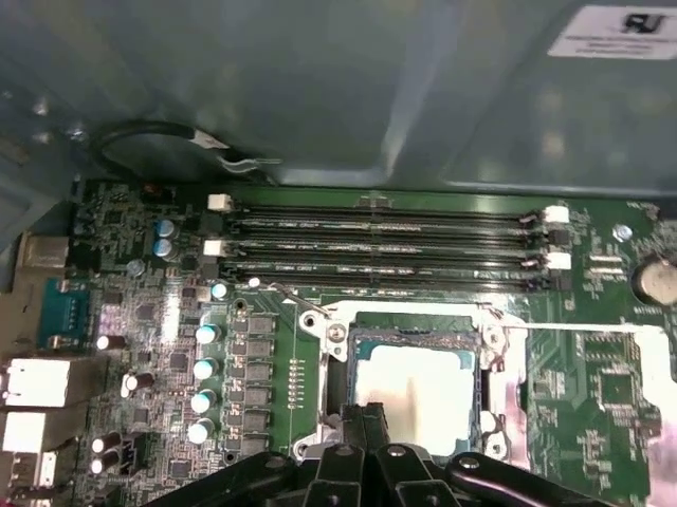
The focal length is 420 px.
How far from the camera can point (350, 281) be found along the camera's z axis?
0.630ft

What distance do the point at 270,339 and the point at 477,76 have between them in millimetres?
133

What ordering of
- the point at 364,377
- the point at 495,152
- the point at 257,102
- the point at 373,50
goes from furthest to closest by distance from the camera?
the point at 364,377 → the point at 495,152 → the point at 257,102 → the point at 373,50

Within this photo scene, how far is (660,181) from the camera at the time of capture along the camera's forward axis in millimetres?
182

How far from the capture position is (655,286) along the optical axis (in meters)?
0.189

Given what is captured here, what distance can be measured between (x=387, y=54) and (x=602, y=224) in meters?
0.152

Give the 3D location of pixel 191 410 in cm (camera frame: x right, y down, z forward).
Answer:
(-6.4, 6.7, 18.5)

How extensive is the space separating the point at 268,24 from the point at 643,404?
21.6cm

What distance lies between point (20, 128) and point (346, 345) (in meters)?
0.142

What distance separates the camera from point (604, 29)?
91 millimetres

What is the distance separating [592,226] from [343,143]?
129 millimetres

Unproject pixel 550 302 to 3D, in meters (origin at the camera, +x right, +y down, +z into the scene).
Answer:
(0.099, 0.020, 0.194)

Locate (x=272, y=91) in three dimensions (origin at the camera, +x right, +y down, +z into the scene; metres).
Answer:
(-0.020, -0.051, 0.128)

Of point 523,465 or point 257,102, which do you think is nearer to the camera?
point 257,102

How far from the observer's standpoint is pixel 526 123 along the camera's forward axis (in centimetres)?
13.5

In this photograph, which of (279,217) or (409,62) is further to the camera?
(279,217)

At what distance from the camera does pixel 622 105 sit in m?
0.121

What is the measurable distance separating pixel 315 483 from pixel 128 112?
0.128 metres

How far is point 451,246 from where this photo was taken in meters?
0.195

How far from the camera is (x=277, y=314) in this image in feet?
0.629

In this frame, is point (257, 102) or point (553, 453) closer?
point (257, 102)

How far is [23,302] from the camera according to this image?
16.9cm

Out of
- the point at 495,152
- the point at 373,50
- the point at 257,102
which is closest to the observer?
the point at 373,50
